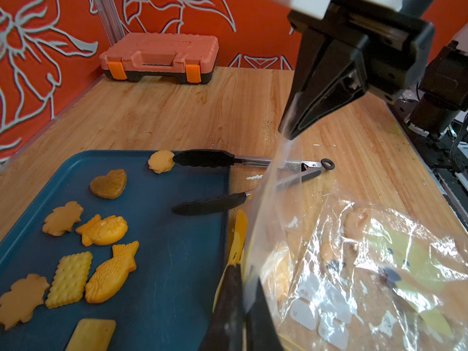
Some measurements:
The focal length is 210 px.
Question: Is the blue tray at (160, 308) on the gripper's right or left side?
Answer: From what I can see, left.

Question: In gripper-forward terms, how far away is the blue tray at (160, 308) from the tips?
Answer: About 6.6 cm.

